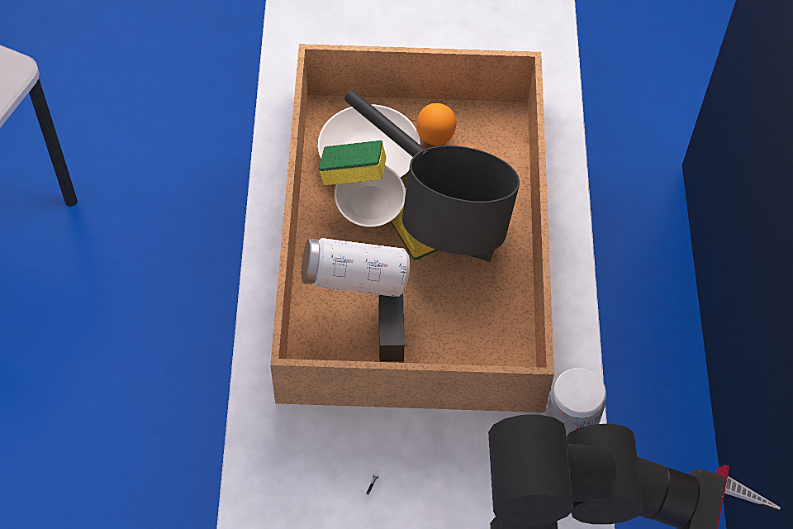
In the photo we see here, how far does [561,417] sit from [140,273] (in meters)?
1.37

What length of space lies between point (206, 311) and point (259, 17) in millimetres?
859

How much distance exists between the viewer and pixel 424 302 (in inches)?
82.16

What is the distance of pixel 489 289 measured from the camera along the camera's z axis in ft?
6.89

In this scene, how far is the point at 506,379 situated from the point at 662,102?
153.0 centimetres

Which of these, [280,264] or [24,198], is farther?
[24,198]

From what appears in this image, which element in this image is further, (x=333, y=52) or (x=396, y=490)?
(x=333, y=52)

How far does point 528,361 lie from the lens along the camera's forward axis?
2.03 metres

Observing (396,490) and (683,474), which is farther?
(396,490)

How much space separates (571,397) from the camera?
6.071 feet

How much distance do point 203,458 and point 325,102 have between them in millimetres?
838

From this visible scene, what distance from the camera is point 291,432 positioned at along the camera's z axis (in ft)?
6.45

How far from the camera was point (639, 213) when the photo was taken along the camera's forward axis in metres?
3.07

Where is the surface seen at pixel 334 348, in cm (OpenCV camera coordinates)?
(-9.4, 12.7, 204.0)

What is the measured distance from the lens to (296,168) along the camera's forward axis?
2102mm

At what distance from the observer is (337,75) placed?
2.26 metres

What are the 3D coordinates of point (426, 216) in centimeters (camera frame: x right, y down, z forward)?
(4.5, -7.1, 201.2)
